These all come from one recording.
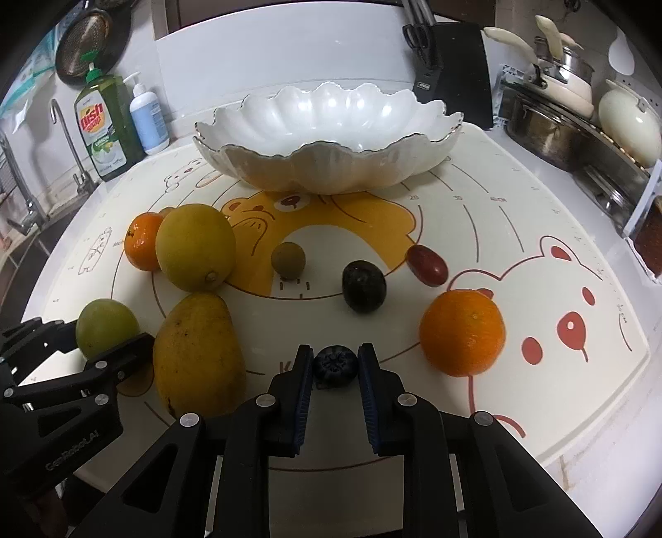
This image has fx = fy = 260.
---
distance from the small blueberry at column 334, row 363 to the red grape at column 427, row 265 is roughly 8.5 cm
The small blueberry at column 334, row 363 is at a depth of 11.4 cm.
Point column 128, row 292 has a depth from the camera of 16.2 cm.
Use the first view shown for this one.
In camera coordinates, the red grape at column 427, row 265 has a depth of 15.2 cm.
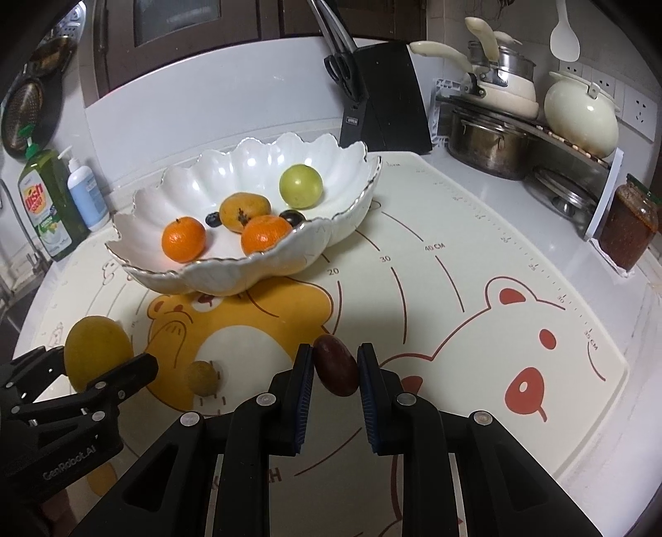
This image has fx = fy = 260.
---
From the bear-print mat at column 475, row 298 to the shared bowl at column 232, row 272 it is 18.7 cm.
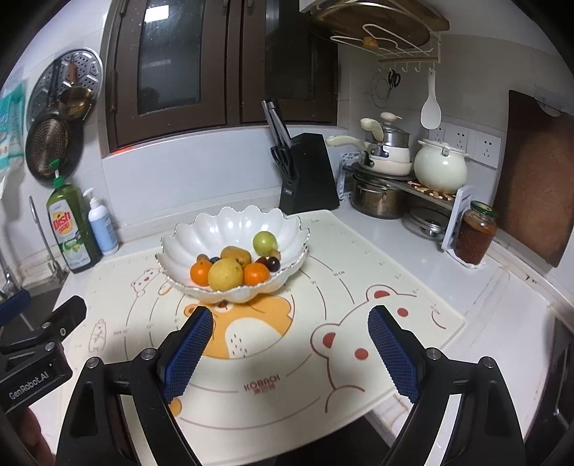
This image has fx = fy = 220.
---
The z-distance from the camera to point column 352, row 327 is 30.5 cm.
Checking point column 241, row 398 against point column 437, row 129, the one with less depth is point column 241, row 398.
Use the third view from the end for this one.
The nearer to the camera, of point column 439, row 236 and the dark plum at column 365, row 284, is the dark plum at column 365, row 284.
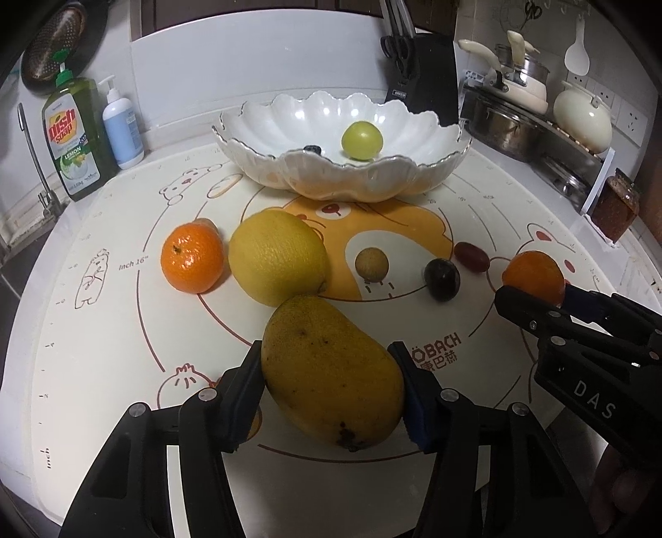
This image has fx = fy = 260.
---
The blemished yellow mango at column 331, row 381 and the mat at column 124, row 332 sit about 16.0 cm from each other.
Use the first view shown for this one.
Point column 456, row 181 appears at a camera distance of 24.2 cm.
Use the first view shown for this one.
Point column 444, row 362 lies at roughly 11.1 cm from the camera.
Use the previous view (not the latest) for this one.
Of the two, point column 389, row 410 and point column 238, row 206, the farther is point column 238, row 206.
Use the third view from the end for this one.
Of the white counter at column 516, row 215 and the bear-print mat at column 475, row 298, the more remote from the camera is the white counter.
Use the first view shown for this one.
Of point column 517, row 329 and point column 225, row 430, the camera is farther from point column 517, row 329.
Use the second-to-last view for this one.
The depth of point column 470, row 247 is 40.6 cm.
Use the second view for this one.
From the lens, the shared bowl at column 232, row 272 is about 14.1 cm away.
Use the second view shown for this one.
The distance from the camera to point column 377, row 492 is 10.2 cm.
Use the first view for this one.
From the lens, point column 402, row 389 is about 8.3 cm away.
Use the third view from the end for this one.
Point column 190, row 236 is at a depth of 20.7 cm.
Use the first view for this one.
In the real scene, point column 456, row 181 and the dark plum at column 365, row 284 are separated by 19.5 cm, point to point.
